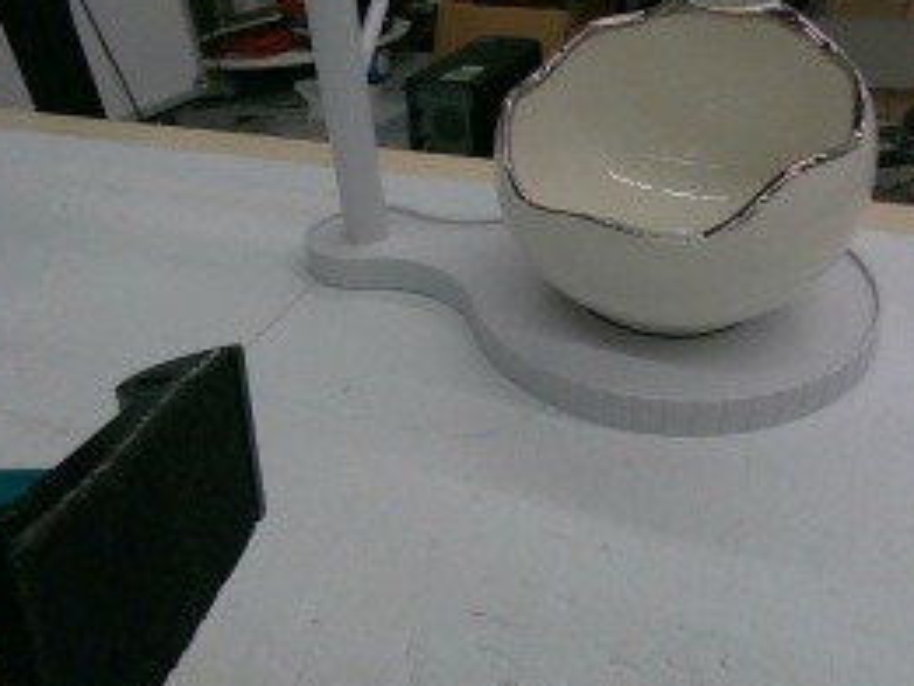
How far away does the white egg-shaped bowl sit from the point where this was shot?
317 millimetres
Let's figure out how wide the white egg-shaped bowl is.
126 millimetres
